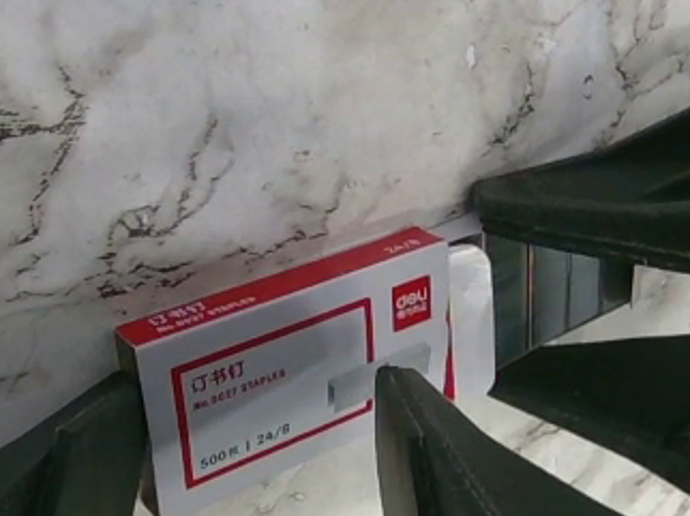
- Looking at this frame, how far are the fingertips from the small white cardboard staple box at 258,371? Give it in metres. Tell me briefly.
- The small white cardboard staple box at 258,371 sits 0.005 metres from the gripper's fingertips.
